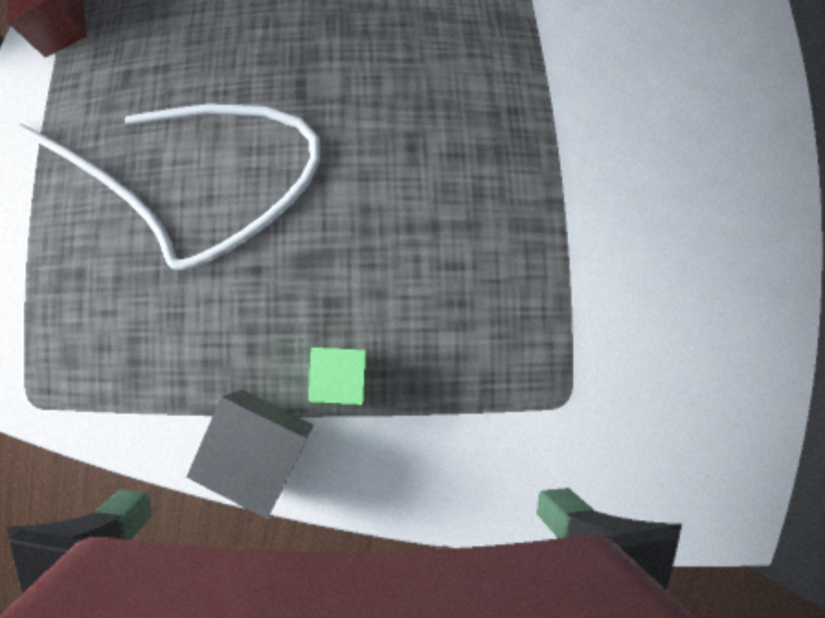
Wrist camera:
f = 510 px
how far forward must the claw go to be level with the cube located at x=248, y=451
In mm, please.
112 mm
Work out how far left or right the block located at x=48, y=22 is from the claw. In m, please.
left 0.206 m
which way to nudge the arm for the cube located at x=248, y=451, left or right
left
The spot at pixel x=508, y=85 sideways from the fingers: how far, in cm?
right 10.7 cm
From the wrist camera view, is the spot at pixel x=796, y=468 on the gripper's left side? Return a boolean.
false
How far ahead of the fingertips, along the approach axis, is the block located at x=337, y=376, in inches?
5.2 in
